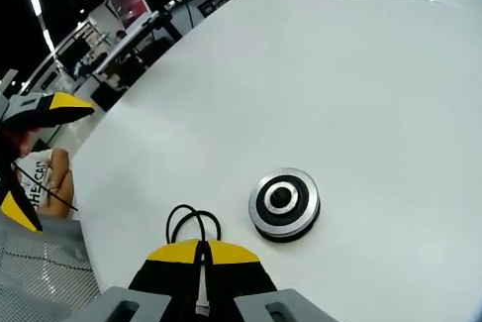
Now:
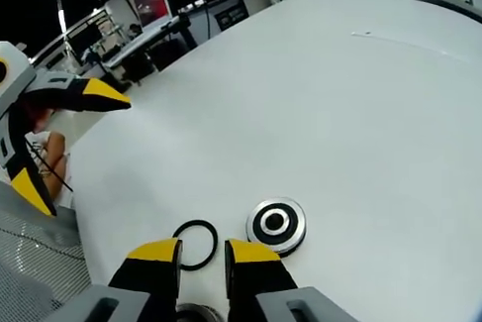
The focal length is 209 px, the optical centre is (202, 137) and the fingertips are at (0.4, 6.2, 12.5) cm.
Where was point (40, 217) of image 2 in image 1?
[44, 234]
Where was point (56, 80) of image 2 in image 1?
[27, 103]
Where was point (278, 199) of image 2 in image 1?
[282, 171]
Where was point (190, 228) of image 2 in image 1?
[191, 220]
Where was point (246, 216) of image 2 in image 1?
[249, 196]
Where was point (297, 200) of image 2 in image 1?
[304, 170]
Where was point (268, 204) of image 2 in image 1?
[271, 178]
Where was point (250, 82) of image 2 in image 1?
[237, 59]
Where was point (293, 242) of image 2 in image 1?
[306, 219]
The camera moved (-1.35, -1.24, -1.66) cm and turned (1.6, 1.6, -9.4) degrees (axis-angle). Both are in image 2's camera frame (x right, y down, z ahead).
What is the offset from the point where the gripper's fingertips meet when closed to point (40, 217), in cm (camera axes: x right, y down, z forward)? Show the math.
Match in image 1: (44, 234)
Lens distortion: too large to triangulate
Depth by eye ≈ 21.4 cm
Right of the camera ≈ -23.0 cm
Down from the camera ≈ 11.3 cm
From the fingertips = (right, down, depth) - fingertips = (-23.0, 11.3, 21.4) - (0.4, 6.2, 12.5) = (-23.4, 5.1, 8.9) cm
Would closing now pinch that exact spot? no
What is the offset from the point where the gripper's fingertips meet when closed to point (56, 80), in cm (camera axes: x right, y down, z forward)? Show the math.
Match in image 1: (27, 103)
Lens distortion: too large to triangulate
Depth by eye ≈ 17.4 cm
Right of the camera ≈ -15.2 cm
Down from the camera ≈ -5.9 cm
From the fingertips = (right, down, depth) - fingertips = (-15.2, -5.9, 17.4) - (0.4, 6.2, 12.5) = (-15.6, -12.1, 4.9) cm
Would closing now pinch that exact spot? no
